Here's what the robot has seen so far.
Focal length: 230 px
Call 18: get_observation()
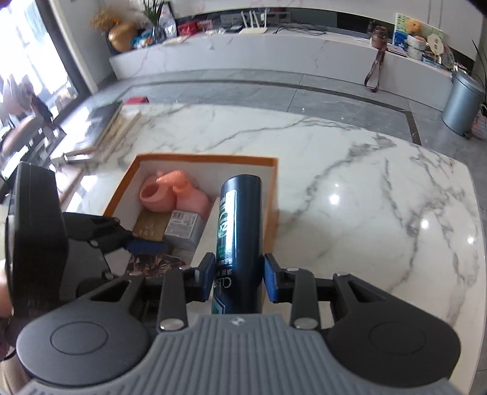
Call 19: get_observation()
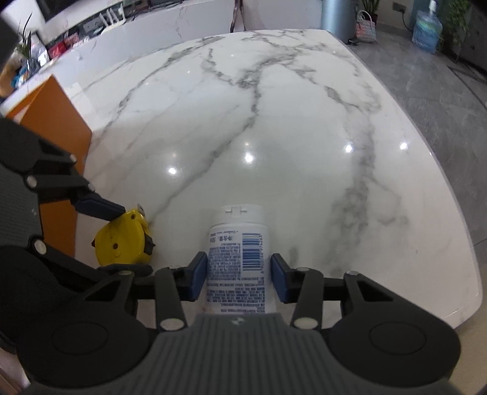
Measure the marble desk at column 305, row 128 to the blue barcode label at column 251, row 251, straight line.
163 mm
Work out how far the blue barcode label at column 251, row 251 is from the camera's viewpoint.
132 mm
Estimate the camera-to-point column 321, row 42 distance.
347 mm
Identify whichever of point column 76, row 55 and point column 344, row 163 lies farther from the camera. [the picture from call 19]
point column 76, row 55
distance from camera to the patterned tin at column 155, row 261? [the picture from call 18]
318 mm
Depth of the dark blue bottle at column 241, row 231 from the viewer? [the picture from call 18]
138 mm
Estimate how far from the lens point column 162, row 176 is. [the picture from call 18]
320 mm
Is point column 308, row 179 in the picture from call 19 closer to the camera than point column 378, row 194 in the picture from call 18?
yes
